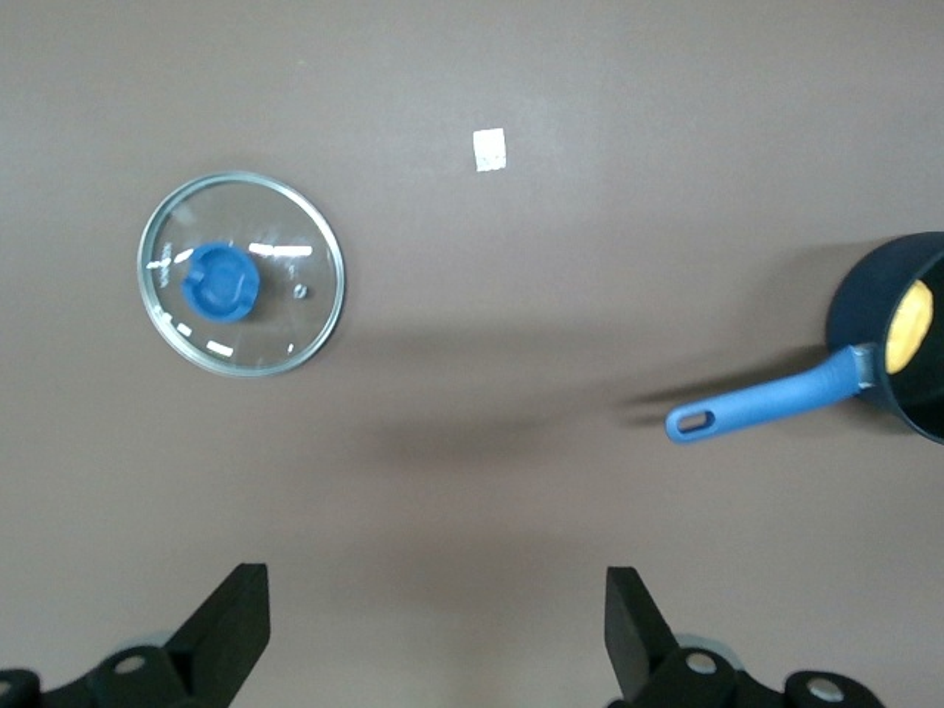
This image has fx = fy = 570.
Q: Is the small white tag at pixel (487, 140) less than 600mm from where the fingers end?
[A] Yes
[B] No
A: A
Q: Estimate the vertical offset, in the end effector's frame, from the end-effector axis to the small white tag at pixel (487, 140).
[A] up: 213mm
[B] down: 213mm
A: A
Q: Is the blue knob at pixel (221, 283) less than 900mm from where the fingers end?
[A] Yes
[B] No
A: A
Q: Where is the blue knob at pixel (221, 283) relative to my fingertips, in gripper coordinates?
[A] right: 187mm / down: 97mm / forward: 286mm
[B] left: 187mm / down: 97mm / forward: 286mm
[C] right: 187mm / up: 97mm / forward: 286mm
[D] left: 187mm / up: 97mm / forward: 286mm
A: D
